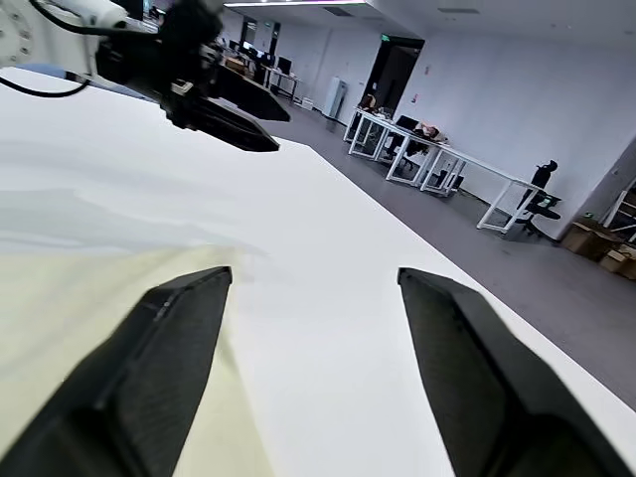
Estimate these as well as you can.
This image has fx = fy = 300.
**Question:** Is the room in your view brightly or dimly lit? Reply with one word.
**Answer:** Brightly

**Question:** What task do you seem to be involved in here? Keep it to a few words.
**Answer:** Probably handling or folding cloth

**Question:** checking depth order, the spot at (237,115) or the spot located at (89,328) nearer the camera?
**Answer:** the spot located at (89,328)

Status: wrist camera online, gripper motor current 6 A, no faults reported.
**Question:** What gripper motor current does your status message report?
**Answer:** 6 A

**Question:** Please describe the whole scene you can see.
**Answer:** A pale yellow, fabric-like item lies on a large white surface, with two dark gripper fingers in the foreground and another robot gripper at the upper left. Behind is an office-like room with white walls, a grey floor, white-framed tables, an office chair and some cardboard boxes.

